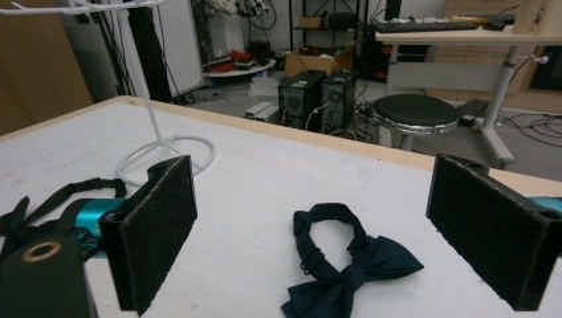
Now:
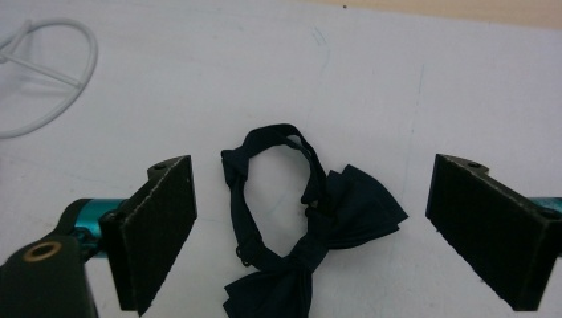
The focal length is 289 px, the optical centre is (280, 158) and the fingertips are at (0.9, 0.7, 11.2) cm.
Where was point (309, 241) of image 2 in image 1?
[354, 267]
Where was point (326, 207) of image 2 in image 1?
[366, 249]
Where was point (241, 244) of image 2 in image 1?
[305, 259]
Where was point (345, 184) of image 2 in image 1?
[378, 243]
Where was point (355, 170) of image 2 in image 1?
[386, 238]
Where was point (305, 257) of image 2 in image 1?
[351, 275]
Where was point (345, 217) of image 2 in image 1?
[379, 259]
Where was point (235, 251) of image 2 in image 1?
[299, 266]
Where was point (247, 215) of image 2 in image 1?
[311, 242]
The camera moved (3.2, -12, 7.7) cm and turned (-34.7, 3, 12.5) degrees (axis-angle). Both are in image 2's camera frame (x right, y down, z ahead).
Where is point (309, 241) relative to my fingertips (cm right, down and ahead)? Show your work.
Match in image 1: (354, 267)
Lens distortion: small
Corrected for the turn = (354, 267) rotated by (34.7, -3, -12.5) degrees = (338, 70)
Parallax in y = 70 - 241 = -171 px
Pixels from centre = 70 - 158 = -88 px
Depth = (focal length · move down - pixels from centre · move ahead) / parallax = (289 · (-12) - (-88) · 7.7) / (-171) = (-3468 - (-677.6)) / (-171) = -2790.4 / (-171) = 16.3 cm
Right of the camera = (x - centre x) · depth / focal length = (309 - 280) · 16.3 / 289 = 1.6 cm
Down from the camera = (y - centre y) · depth / focal length = (241 - 158) · 16.3 / 289 = 4.7 cm
From the fingertips = (right, down, depth) - fingertips = (1.6, 4.7, 16.3) - (0.9, 0.7, 11.2) = (0.7, 4.0, 5.1) cm
Is that point where the fingertips would close? no
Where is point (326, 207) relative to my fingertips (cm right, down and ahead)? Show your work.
Match in image 1: (366, 249)
Lens distortion: small
Corrected for the turn = (366, 249) rotated by (34.7, -3, -12.5) degrees = (349, 50)
Parallax in y = 50 - 207 = -157 px
Pixels from centre = 50 - 158 = -108 px
Depth = (focal length · move down - pixels from centre · move ahead) / parallax = (289 · (-12) - (-108) · 7.7) / (-157) = (-3468 - (-831.6)) / (-157) = -2636.4 / (-157) = 16.8 cm
Right of the camera = (x - centre x) · depth / focal length = (326 - 280) · 16.8 / 289 = 2.7 cm
Down from the camera = (y - centre y) · depth / focal length = (207 - 158) · 16.8 / 289 = 2.8 cm
From the fingertips = (right, down, depth) - fingertips = (2.7, 2.8, 16.8) - (0.9, 0.7, 11.2) = (1.8, 2.1, 5.6) cm
Is that point where the fingertips would close? no
